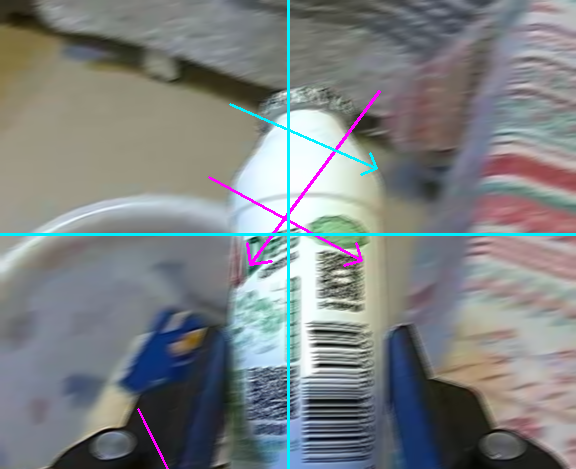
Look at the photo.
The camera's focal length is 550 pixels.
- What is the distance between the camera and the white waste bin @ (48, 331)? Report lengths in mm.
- 277 mm.
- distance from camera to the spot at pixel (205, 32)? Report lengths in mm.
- 585 mm.
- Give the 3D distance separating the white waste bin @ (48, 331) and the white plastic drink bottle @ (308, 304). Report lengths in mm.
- 219 mm.
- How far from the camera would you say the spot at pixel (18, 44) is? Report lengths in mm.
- 763 mm.
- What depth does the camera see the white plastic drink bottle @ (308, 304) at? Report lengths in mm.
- 111 mm.
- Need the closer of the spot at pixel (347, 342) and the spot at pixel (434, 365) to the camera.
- The spot at pixel (347, 342).
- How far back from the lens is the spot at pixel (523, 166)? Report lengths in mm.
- 253 mm.
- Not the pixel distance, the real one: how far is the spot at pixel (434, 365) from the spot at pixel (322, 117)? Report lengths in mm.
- 132 mm.
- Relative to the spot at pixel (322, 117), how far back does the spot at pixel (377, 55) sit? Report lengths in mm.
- 386 mm.
